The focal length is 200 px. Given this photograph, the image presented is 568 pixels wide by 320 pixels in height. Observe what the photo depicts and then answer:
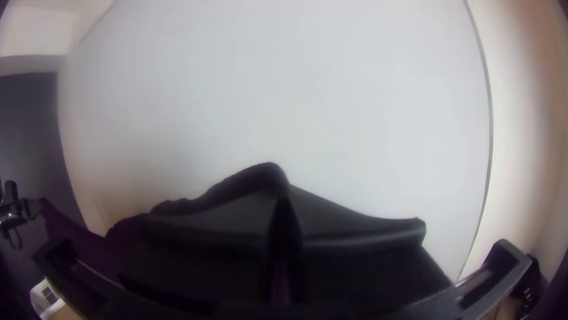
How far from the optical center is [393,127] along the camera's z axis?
448 millimetres

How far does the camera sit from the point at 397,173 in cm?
46.6

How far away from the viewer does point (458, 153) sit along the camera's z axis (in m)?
0.43

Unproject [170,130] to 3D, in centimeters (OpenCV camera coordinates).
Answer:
(-31.3, -1.5, 49.8)

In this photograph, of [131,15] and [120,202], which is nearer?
[131,15]

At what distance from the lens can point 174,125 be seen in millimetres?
495

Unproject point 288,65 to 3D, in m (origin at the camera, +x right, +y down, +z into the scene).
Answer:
(0.009, -0.164, 0.453)

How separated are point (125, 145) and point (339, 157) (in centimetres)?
67.1

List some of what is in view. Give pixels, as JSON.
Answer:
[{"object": "cloth", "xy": [202, 202]}]

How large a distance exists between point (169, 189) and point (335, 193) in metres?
0.48

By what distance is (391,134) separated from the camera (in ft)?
1.48

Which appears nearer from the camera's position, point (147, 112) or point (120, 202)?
point (147, 112)

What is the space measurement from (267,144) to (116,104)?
0.55m

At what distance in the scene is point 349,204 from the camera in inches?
19.46

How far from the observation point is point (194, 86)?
1.553 feet

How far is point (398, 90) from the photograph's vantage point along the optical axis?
0.43 meters

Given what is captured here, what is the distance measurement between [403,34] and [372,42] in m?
0.10
